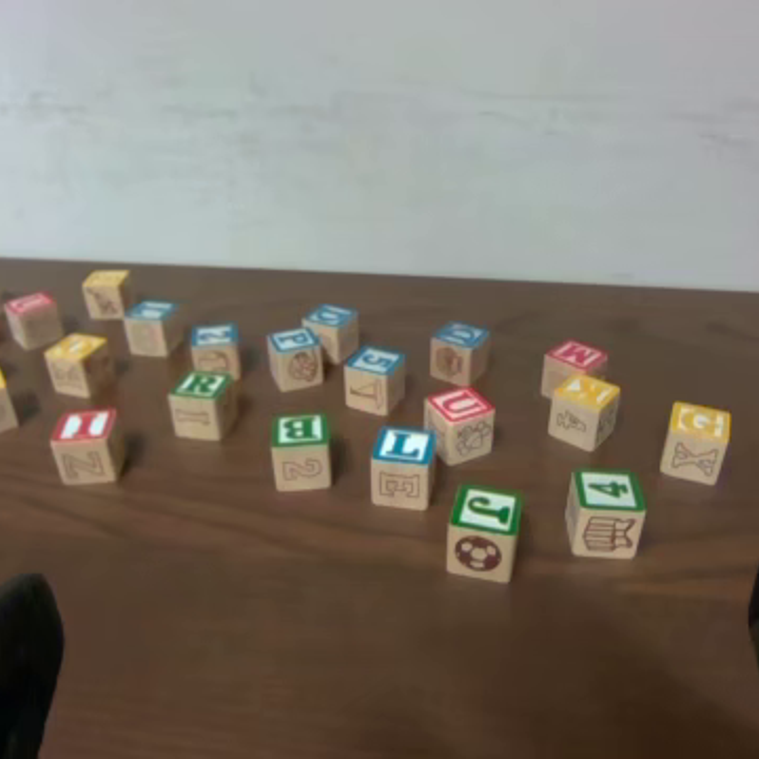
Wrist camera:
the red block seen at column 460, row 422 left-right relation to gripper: right
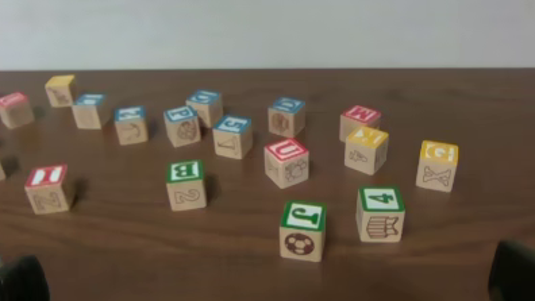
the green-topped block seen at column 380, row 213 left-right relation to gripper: right
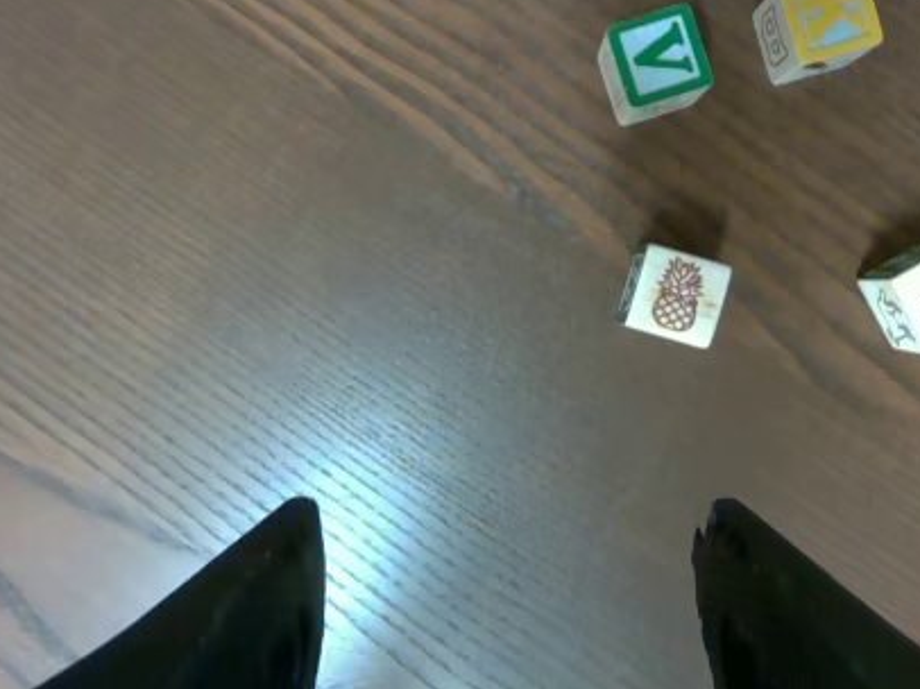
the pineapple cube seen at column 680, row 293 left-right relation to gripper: right
